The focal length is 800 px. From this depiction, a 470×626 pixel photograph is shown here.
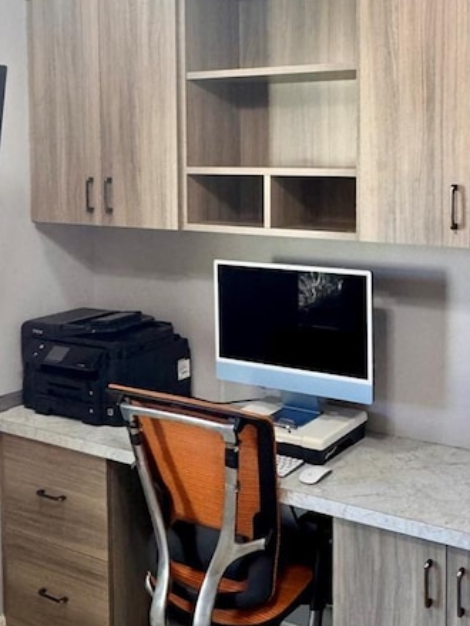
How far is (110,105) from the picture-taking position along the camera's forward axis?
267 centimetres

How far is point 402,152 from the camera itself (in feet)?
6.85

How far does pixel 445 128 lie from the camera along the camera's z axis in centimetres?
200

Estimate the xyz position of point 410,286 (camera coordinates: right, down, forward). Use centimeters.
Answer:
(55, -8, 246)

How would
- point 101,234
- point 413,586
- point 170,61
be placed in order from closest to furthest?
point 413,586
point 170,61
point 101,234

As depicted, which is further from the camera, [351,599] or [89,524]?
[89,524]

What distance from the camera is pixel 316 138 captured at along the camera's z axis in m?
2.55

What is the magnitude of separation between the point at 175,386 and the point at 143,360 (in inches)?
8.2

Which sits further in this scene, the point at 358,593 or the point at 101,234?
the point at 101,234

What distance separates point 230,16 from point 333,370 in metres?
1.24

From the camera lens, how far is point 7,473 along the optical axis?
115 inches

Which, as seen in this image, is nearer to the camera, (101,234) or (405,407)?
(405,407)

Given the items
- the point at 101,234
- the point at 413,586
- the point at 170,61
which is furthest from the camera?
the point at 101,234

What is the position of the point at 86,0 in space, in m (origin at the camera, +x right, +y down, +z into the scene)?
(-0.51, -1.06, 2.66)

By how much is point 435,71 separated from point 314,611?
1.50m

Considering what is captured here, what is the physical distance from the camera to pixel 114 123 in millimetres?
2664

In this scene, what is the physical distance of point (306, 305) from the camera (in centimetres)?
245

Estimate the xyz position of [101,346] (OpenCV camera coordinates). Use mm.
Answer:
(-435, 103, 2725)

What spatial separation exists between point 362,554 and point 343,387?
19.1 inches

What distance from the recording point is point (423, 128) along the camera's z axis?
6.70 feet

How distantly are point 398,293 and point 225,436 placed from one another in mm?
796

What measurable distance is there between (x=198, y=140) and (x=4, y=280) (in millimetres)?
880

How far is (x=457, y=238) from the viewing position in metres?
2.04
